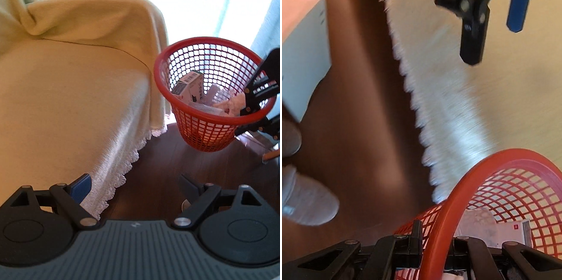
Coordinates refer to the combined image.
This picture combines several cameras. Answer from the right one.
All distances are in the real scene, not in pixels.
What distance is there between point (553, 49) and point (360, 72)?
50.9 centimetres

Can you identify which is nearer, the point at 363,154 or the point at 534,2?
the point at 534,2

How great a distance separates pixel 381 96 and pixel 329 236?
408 mm

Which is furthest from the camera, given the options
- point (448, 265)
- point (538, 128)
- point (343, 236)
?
point (343, 236)

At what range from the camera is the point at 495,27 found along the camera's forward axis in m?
0.386

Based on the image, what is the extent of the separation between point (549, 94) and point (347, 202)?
52.1 cm

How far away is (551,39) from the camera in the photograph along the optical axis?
0.365 metres

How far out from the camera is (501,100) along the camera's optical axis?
1.287 feet

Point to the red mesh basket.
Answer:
(519, 194)

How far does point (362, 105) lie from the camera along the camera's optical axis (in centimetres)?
60.9

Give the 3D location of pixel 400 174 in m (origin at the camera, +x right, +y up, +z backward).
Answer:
(-0.059, -0.093, -0.587)

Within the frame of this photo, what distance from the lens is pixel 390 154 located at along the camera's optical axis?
0.596 meters

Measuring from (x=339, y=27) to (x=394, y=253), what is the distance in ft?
2.474

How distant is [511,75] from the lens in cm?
37.4

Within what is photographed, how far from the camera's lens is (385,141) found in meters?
0.600

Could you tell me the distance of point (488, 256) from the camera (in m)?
0.072

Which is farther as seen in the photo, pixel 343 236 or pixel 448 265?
pixel 343 236

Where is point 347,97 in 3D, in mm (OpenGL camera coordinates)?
(-210, 125, -603)
